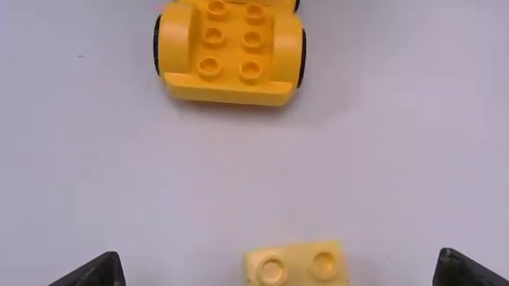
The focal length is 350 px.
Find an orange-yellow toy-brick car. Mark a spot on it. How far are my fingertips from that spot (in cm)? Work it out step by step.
Where the fingertips would meet: pixel (280, 270), depth ≈ 9.5 cm
Orange-yellow toy-brick car: pixel (230, 41), depth ≈ 14.6 cm
Forward = object depth - fingertip depth = 14.6 - 9.5 = 5.1 cm
Right of the fingertips ≈ -2.1 cm
Down from the fingertips ≈ -7.7 cm
Distance = sqrt(forward^2 + right^2 + down^2) = sqrt(5.1^2 + (-2.1)^2 + (-7.7)^2) = 9.5 cm
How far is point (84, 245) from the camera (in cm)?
12.3
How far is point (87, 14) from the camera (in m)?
0.17
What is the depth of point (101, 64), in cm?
15.6
